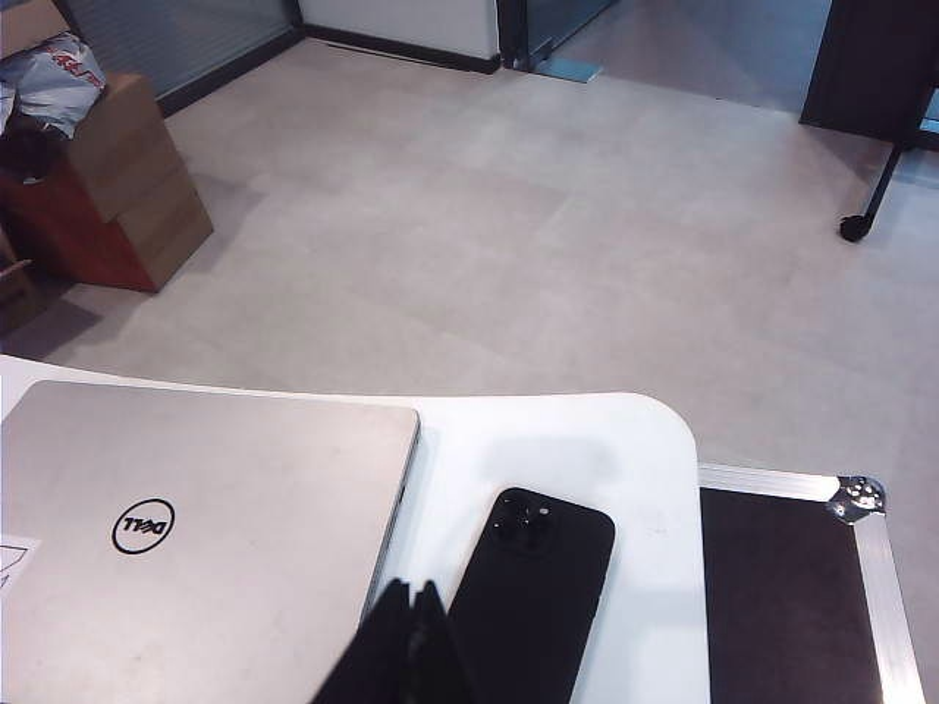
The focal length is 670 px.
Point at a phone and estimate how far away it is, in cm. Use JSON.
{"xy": [523, 609], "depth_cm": 39.0}
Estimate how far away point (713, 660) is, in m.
0.542
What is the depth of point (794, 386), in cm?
135.3
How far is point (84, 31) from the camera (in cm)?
213.8
